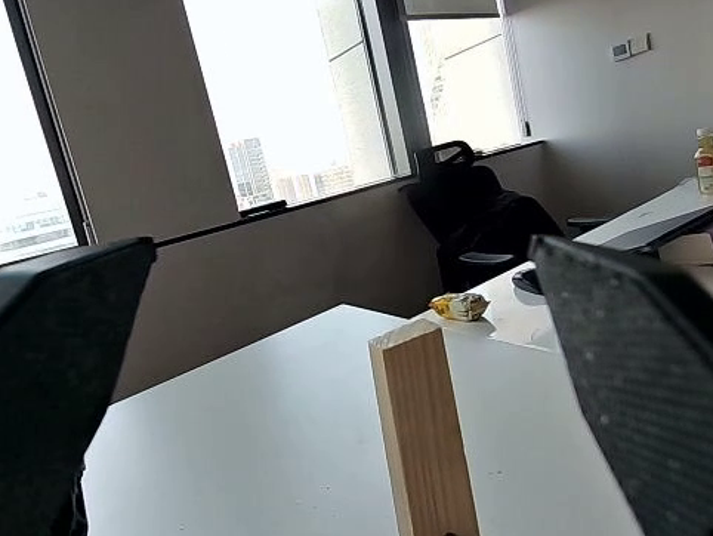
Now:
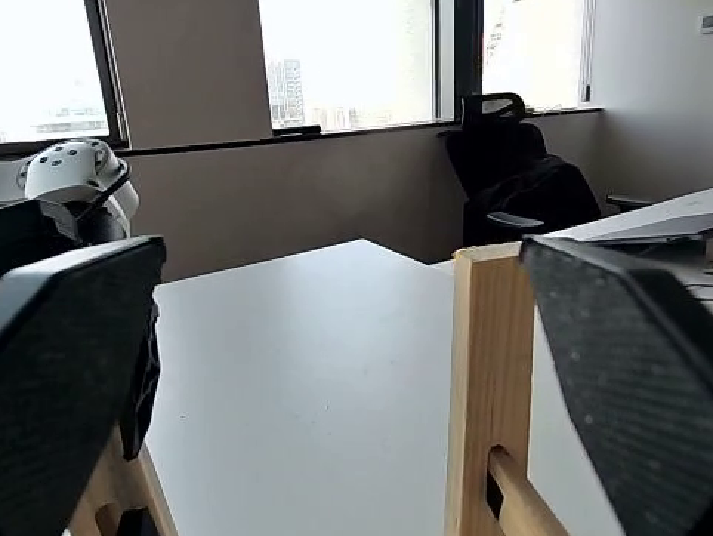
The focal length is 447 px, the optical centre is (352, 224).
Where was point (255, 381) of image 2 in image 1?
[252, 473]
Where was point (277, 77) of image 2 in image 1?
[239, 157]
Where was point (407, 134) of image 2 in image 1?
[369, 193]
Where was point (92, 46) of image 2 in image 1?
[51, 161]
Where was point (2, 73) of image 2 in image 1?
out of view
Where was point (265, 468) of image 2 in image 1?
out of view
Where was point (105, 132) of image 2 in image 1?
[73, 241]
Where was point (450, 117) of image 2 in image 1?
[407, 171]
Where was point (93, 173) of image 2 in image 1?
moved
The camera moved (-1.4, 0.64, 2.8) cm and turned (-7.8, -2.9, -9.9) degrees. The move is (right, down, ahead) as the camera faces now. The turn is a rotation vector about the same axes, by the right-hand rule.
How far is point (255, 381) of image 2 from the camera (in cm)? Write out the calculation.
Match in image 1: (252, 473)
Lens distortion: small
Without the rotation = (252, 473) rotated by (7.8, 2.9, 9.9) degrees = (247, 379)
Shift in x = 247 - 255 = -8 px, too small to triangulate
Depth by eye ≈ 53.5 cm
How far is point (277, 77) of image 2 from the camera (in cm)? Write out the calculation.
Match in image 1: (239, 157)
Lens distortion: small
Without the rotation = (239, 157) rotated by (7.8, 2.9, 9.9) degrees = (278, 77)
Shift in x = 278 - 277 = 1 px, too small to triangulate
Depth by eye ≈ 169.2 cm
